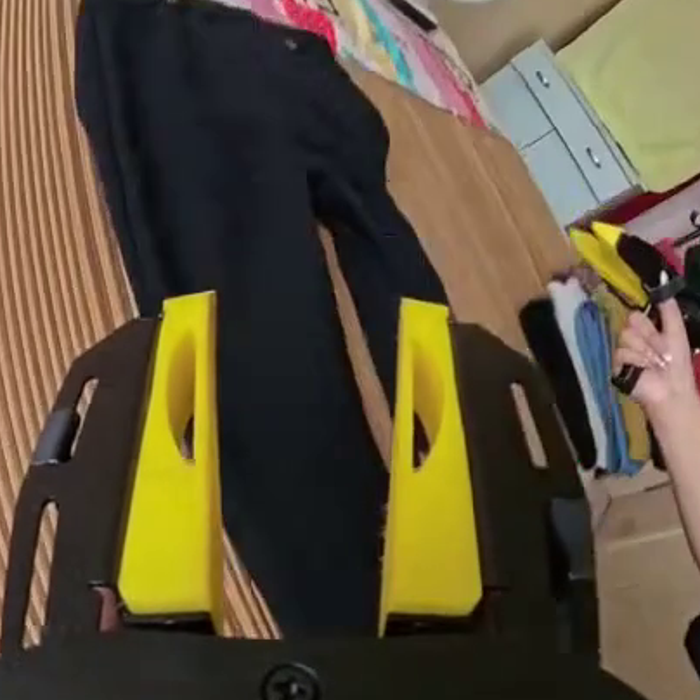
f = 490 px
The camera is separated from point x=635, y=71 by 176.2 centimetres.
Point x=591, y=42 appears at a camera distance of 183.6 centimetres.
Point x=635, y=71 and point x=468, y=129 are 142.3 centimetres apart.
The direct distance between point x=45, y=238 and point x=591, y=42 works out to 245.2 centimetres.
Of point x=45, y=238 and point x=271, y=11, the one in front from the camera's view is point x=45, y=238.
